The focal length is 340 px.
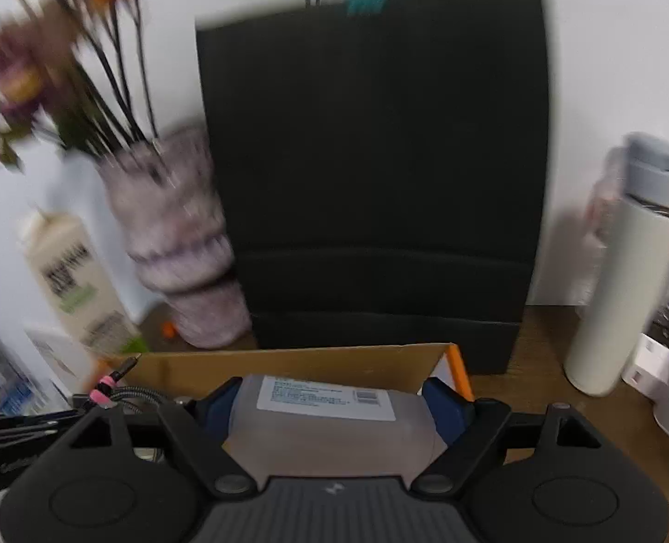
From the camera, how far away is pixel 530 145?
0.187 meters

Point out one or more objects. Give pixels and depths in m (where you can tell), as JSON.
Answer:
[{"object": "white thermos", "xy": [629, 287], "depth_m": 0.195}, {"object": "frosted plastic bottle", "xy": [329, 424]}, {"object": "wooden table", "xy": [543, 370], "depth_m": 0.288}, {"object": "cable", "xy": [125, 392]}, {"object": "black paper bag", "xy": [376, 166], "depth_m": 0.230}]

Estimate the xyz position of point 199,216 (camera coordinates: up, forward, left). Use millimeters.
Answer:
(52, 292, 121)

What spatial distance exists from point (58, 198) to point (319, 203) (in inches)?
19.72

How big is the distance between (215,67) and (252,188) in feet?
0.329

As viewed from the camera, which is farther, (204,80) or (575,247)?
(575,247)

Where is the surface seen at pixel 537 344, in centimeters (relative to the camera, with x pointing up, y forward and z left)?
(-7.4, 31.9, -21.8)

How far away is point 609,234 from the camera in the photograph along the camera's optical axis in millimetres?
215

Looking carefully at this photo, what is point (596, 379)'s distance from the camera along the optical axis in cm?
24.0

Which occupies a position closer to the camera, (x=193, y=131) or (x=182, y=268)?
(x=193, y=131)

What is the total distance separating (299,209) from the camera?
0.850 feet

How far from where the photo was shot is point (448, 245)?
247 mm

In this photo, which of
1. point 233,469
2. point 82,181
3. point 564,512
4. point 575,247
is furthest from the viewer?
point 82,181

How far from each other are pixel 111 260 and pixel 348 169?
46.1 centimetres

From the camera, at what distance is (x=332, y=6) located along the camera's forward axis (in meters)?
0.181

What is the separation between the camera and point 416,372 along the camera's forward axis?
0.848ft

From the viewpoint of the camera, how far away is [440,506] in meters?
0.046

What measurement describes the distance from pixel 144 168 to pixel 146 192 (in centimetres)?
2.2
